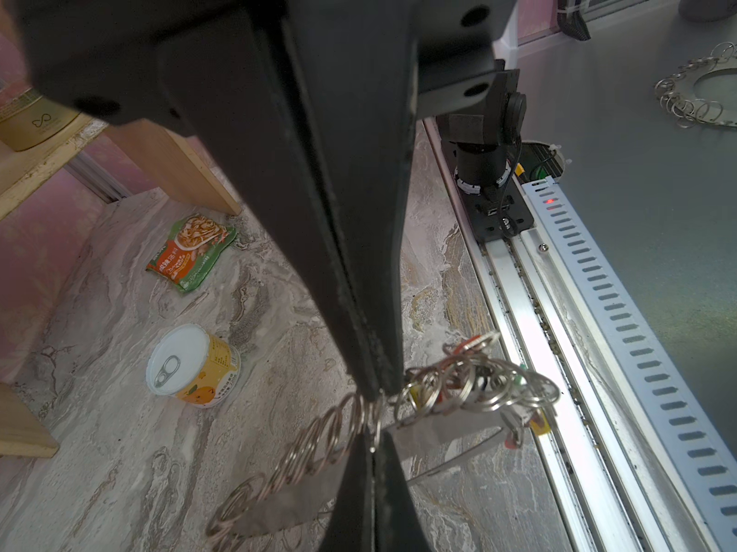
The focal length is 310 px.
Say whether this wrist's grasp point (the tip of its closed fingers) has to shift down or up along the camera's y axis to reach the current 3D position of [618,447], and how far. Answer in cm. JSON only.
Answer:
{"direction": "down", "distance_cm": 8.1}

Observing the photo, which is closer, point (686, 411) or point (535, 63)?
point (686, 411)

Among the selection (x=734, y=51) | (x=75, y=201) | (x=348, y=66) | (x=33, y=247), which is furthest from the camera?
(x=75, y=201)

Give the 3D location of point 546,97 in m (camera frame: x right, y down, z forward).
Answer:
(0.281, -0.264, 0.479)

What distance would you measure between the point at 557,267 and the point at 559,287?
0.02 meters

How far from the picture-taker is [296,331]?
0.39 m

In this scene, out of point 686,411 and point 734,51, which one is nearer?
point 686,411

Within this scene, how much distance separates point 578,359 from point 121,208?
2.785 ft

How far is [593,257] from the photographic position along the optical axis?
0.33 meters

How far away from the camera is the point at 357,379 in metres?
0.07

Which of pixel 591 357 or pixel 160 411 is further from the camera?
pixel 160 411

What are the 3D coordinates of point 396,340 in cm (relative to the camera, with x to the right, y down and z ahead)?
(0.6, 1.4, 7.0)

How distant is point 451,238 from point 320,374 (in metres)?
0.22

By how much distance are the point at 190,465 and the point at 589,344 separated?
42.8cm

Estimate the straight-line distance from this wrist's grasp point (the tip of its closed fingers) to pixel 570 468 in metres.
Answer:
0.25

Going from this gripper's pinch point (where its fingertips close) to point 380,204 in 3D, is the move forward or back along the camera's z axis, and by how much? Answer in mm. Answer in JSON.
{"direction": "back", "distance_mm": 37}

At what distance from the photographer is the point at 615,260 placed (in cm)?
32.3

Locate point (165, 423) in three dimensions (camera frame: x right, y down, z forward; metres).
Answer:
(-0.242, 0.165, 0.379)

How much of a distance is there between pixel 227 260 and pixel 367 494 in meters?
0.49

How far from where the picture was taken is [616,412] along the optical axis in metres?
0.26

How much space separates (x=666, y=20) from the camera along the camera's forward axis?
1.603 feet

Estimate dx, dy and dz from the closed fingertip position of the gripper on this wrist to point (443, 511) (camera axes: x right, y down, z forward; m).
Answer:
(0.062, 0.135, 0.166)

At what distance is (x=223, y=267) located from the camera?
49.1 centimetres

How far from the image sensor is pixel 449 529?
0.834 ft

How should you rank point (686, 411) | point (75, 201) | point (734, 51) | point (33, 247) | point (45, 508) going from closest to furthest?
point (686, 411) < point (45, 508) < point (734, 51) < point (33, 247) < point (75, 201)

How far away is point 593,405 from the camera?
268 mm

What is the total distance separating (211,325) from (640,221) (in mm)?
543
